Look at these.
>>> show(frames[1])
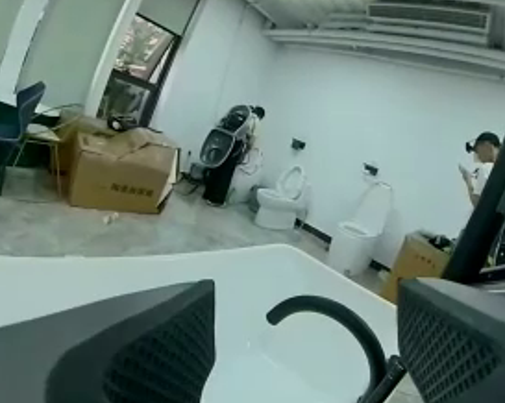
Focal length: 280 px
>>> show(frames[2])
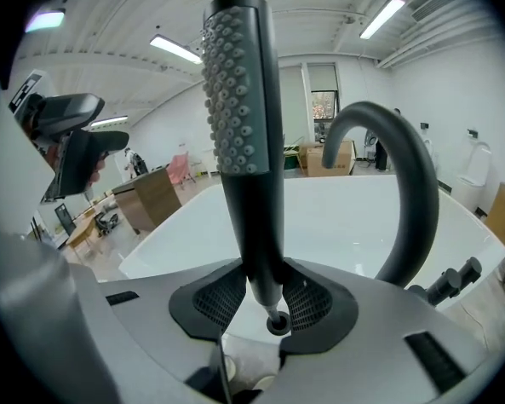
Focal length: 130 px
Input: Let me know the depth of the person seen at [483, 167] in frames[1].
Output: 155 centimeters
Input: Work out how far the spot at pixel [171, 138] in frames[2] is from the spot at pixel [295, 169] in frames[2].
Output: 404 centimeters
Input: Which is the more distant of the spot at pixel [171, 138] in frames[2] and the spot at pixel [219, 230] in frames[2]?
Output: the spot at pixel [171, 138] in frames[2]
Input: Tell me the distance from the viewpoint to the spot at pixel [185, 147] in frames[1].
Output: 383 centimeters
